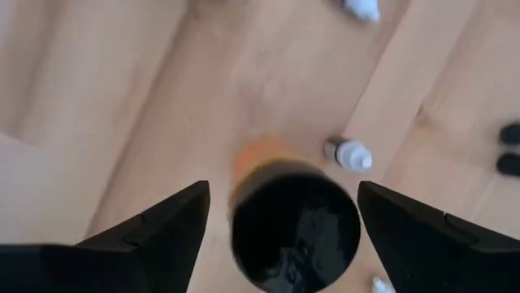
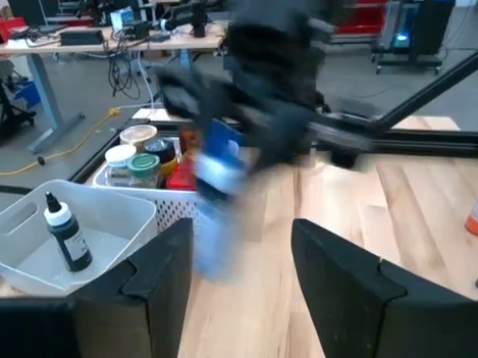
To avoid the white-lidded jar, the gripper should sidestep right.
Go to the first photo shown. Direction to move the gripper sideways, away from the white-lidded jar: left.
